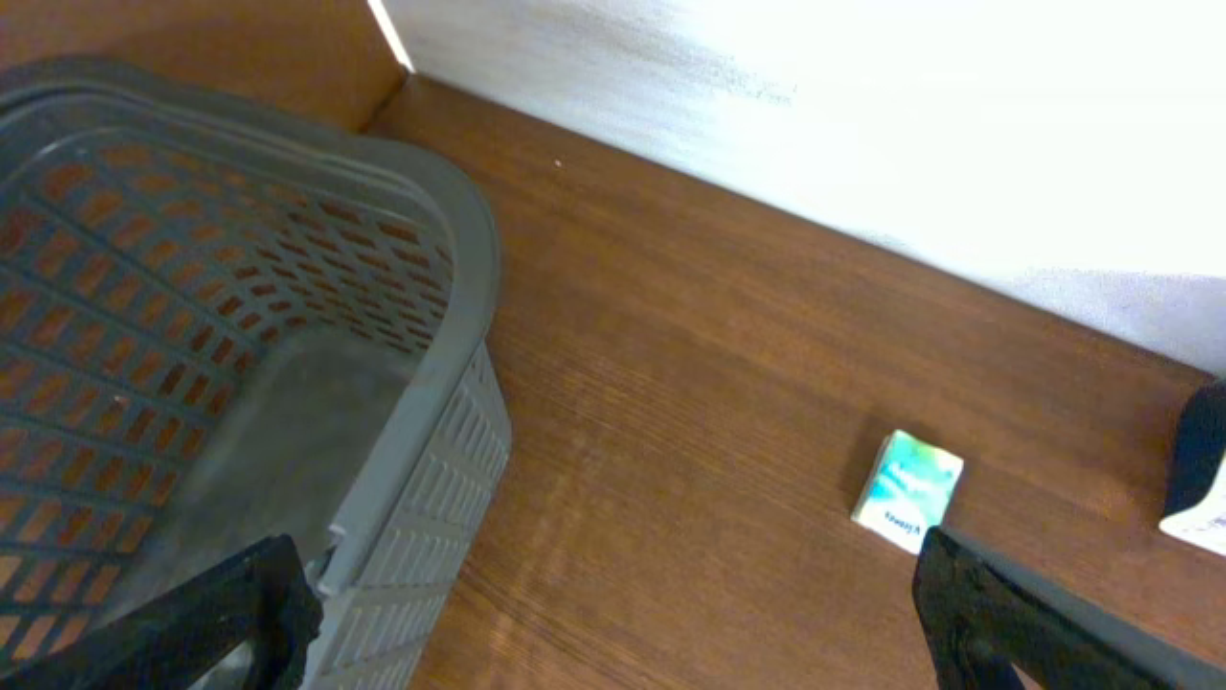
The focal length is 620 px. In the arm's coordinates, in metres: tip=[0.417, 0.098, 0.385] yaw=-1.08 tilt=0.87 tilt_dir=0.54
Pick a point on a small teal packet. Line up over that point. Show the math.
Small teal packet: pixel (916, 470)
Spot straight below the gripper: (645, 605)
Error right in the picture ≈ 0.202 m
Error up in the picture ≈ 0.092 m
Picture right, in the arm's axes = (cos(yaw), sin(yaw)) = (cos(-1.08), sin(-1.08)) = (0.471, -0.882)
Picture up, in the arm's axes = (-sin(yaw), cos(yaw)) = (0.882, 0.471)
Move = error right × picture right + error up × picture up = 0.202 × (0.471, -0.882) + 0.092 × (0.882, 0.471) = (0.176, -0.135) m
Target = tip + move = (0.417, 0.098) + (0.176, -0.135) = (0.593, -0.037) m
Length of the move = √(0.176² + (-0.135)²) = 0.222 m
Lined up to begin with (within 0.02 m)? 0.222 ≥ 0.02, so no
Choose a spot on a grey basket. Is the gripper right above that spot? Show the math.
Grey basket: pixel (249, 252)
Spot straight below the gripper: (645, 605)
Error right in the picture ≈ -0.270 m
Error up in the picture ≈ 0.223 m
Picture right, in the arm's axes = (cos(yaw), sin(yaw)) = (cos(-1.08), sin(-1.08)) = (0.471, -0.882)
Picture up, in the arm's axes = (-sin(yaw), cos(yaw)) = (0.882, 0.471)
Move = error right × picture right + error up × picture up = -0.270 × (0.471, -0.882) + 0.223 × (0.882, 0.471) = (0.070, 0.343) m
Target = tip + move = (0.417, 0.098) + (0.070, 0.343) = (0.487, 0.441) m
Length of the move = √(0.070² + 0.343²) = 0.350 m
Lined up (within 0.02 m)? 0.350 ≥ 0.02, so no
